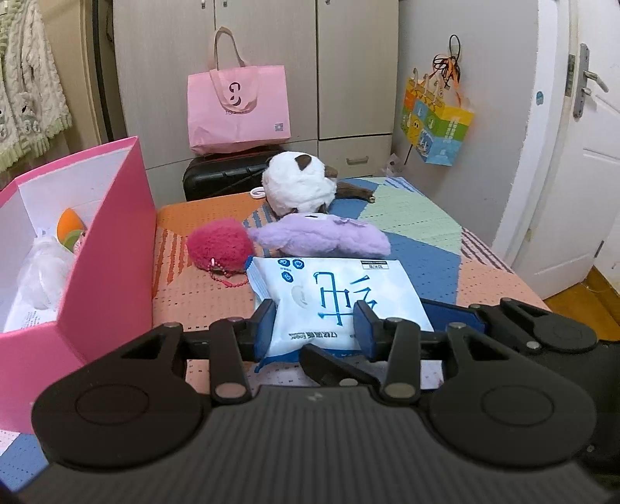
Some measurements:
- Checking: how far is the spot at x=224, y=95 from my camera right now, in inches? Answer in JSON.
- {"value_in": 30.9}
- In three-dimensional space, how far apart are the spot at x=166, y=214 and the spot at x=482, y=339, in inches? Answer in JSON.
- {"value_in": 14.6}
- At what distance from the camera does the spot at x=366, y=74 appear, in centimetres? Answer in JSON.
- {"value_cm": 97.9}
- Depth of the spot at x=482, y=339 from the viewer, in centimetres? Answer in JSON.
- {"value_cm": 8.2}
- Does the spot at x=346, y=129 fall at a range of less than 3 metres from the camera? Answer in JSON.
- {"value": true}
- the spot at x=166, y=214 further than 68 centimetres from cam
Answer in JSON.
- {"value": false}
